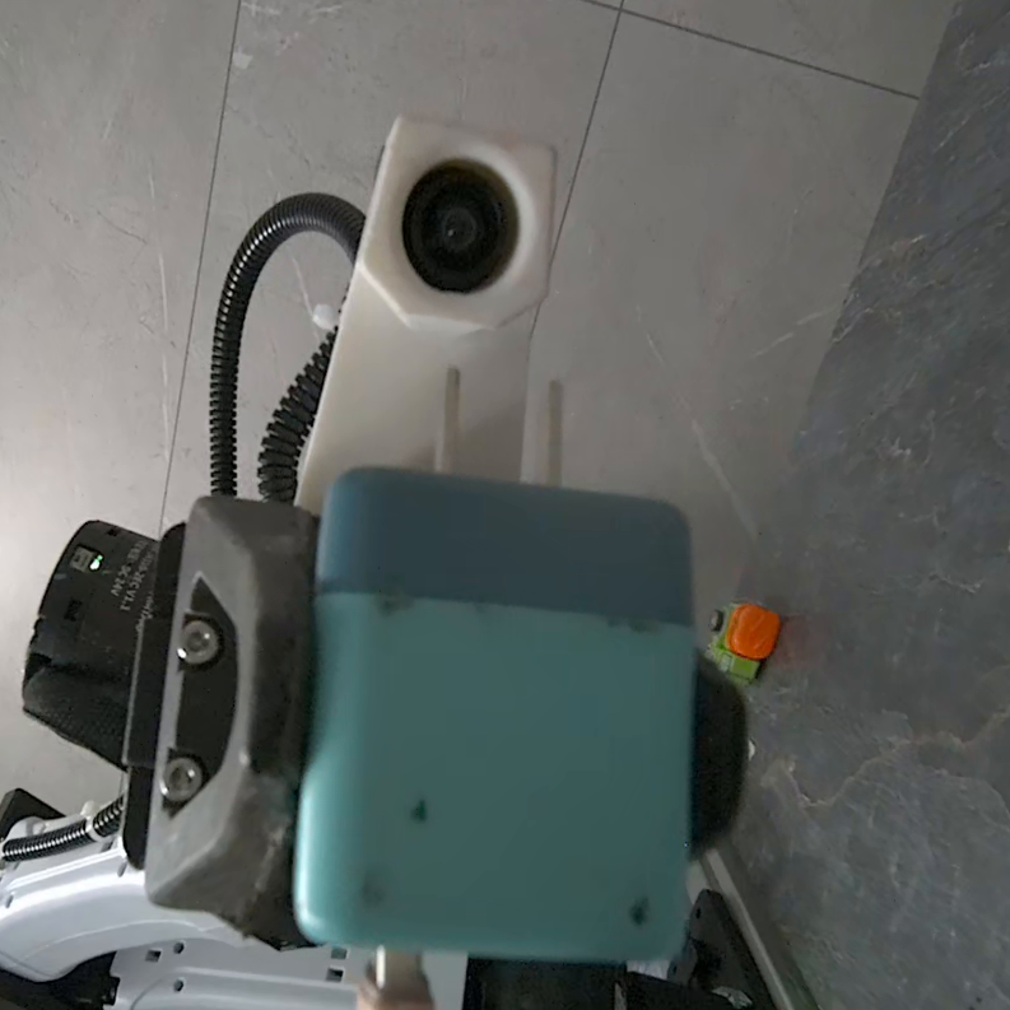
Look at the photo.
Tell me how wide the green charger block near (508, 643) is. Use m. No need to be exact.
That'd be about 0.04 m.
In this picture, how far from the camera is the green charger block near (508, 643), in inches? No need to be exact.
Approximately 3 in.
